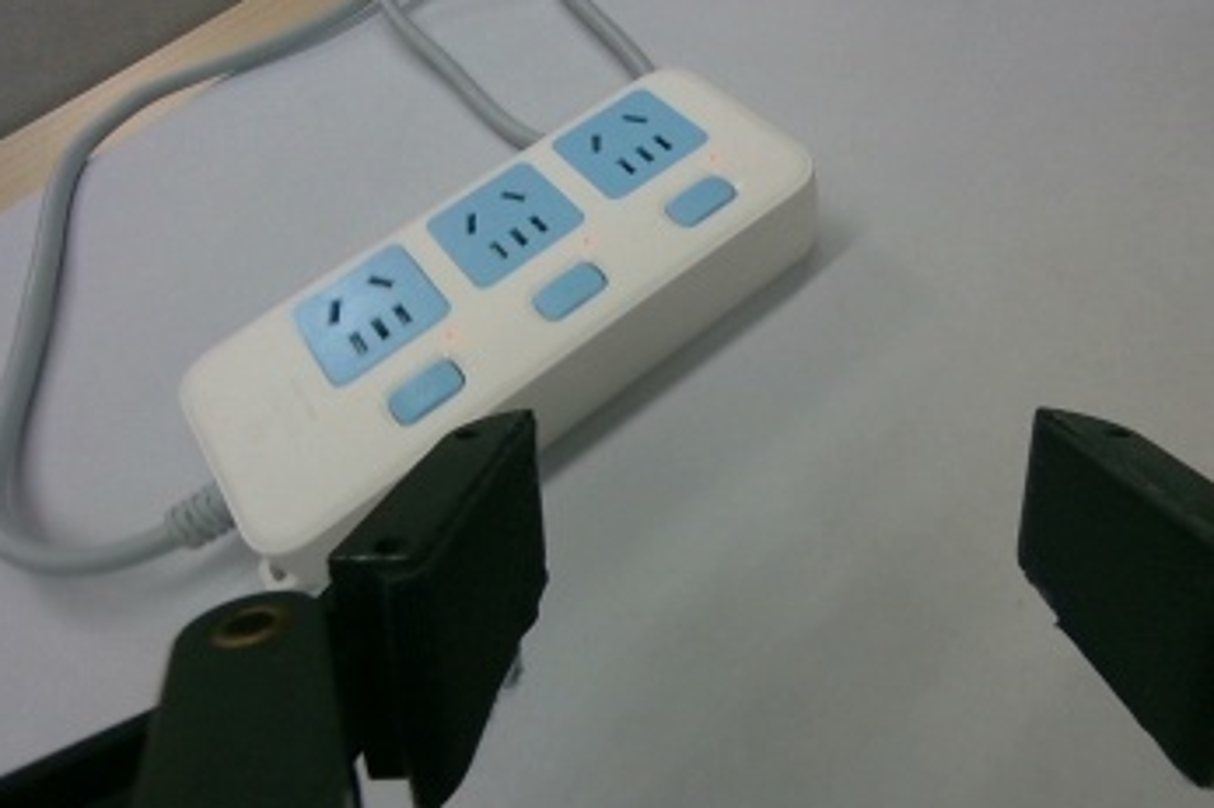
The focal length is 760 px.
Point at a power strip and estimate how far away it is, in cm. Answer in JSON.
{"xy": [572, 267], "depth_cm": 19.4}
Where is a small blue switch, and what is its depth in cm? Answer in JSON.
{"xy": [439, 379], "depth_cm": 18.2}
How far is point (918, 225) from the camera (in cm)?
22.6
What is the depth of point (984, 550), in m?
0.174
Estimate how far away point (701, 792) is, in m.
0.156
